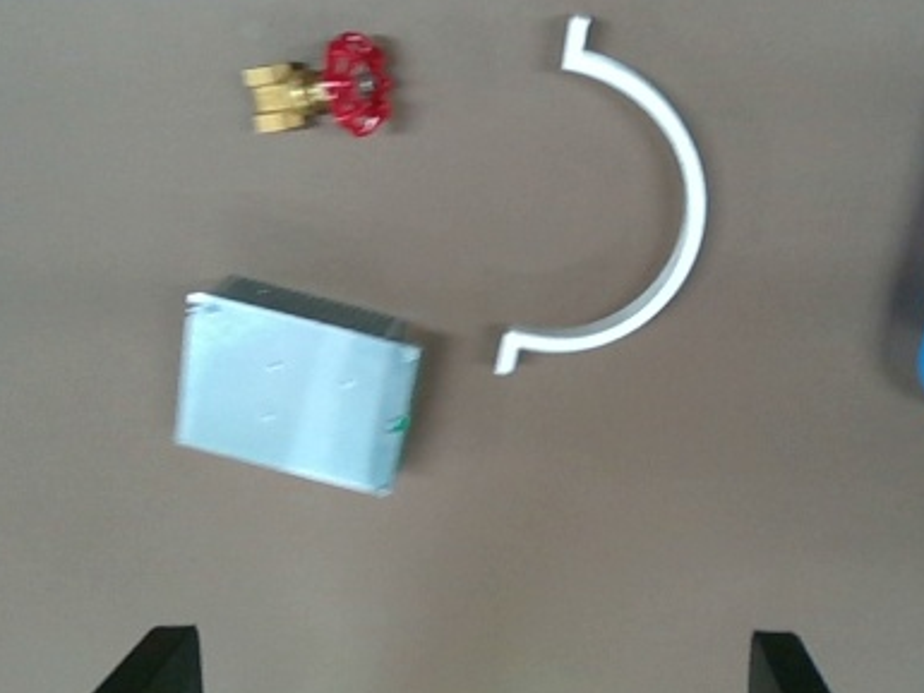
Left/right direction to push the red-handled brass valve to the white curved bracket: right.
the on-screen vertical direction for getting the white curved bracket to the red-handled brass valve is up
